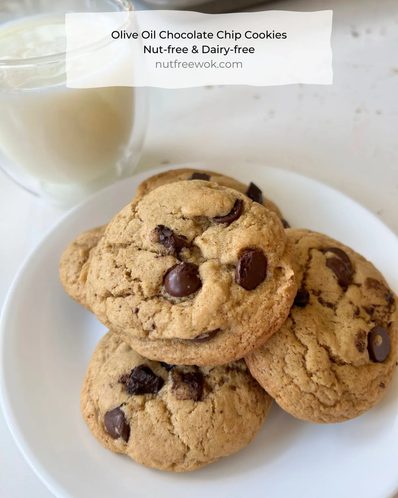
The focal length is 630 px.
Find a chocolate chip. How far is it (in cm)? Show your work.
Location: (250, 269)
Edge pixels: (245, 289), (256, 249)
Apparent span = sqrt((256 - 245)^2 + (289 - 249)^2) = 41 px
Real span ≈ 1.3 cm
Distance = focal length * real span / apparent span = 630 * 1.3 / 41 = 20.0 cm
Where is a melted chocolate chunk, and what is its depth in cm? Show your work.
Location: (340, 265)
Edge pixels: (332, 247), (348, 285)
Apparent span = sqrt((348 - 332)^2 + (285 - 247)^2) = 41 px
Real span ≈ 1.5 cm
Distance = focal length * real span / apparent span = 630 * 1.5 / 41 = 23.0 cm
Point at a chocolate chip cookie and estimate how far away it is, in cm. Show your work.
Location: (193, 274)
Edge pixels: (87, 278), (291, 269)
Apparent span = sqrt((291 - 87)^2 + (278 - 269)^2) = 204 px
Real span ≈ 6.7 cm
Distance = focal length * real span / apparent span = 630 * 6.7 / 204 = 20.7 cm
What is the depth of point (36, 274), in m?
0.251
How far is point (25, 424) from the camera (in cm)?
21.3
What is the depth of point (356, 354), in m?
0.208
